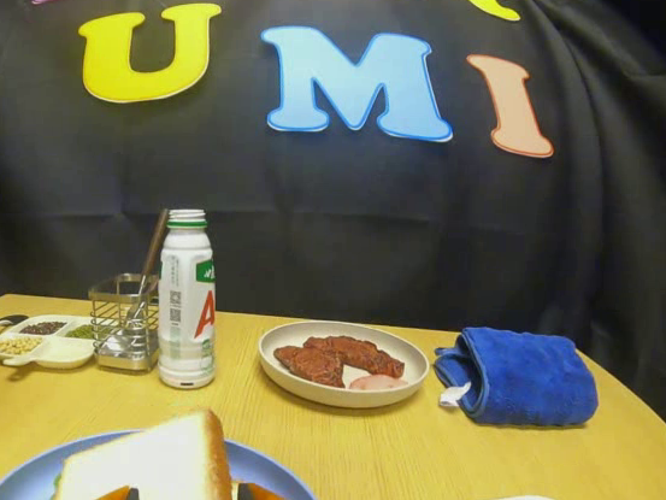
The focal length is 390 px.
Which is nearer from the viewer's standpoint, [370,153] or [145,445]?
[145,445]

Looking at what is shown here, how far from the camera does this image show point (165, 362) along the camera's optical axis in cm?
36.9

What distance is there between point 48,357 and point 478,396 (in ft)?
1.641

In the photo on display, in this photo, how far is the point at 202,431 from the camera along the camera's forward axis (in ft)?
0.469

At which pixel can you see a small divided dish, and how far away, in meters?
(40, 343), 0.377 meters

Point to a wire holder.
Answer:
(124, 322)

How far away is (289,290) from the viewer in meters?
0.744

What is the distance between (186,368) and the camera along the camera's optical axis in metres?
0.368

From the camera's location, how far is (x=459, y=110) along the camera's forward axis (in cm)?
77.7

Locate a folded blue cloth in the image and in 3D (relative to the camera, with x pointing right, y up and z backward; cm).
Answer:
[522, 377], at (21.9, -13.5, -37.7)

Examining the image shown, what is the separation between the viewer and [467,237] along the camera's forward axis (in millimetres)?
790

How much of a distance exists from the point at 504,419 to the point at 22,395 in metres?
0.509

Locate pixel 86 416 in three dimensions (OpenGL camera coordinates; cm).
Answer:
(-21.3, -16.7, -26.9)

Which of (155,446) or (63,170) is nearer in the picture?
(155,446)

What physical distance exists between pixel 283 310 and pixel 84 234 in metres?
0.435

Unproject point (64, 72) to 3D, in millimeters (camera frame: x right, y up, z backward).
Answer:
(-519, 503, -654)

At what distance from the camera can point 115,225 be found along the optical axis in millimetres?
687

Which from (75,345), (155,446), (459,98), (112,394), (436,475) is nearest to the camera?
(155,446)

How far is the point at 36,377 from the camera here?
316 mm

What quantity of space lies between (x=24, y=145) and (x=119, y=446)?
2.730 ft

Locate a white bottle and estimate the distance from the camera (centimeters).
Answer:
(187,301), 36.2 centimeters
